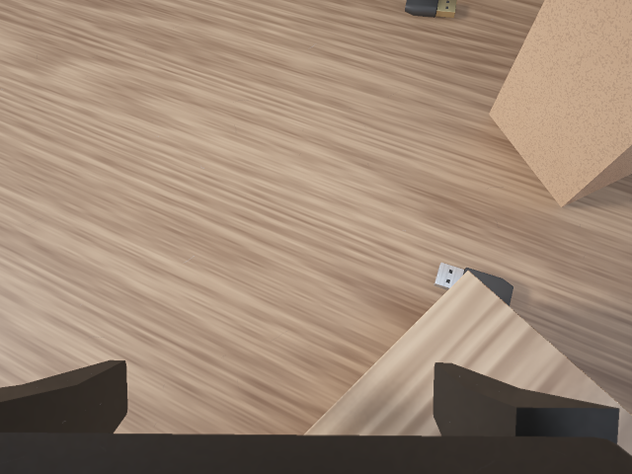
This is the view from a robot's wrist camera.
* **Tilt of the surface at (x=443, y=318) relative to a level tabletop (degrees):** 0
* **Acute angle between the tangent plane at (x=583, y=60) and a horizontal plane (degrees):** 90
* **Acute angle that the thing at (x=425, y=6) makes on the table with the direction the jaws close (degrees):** 12
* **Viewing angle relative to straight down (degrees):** 21
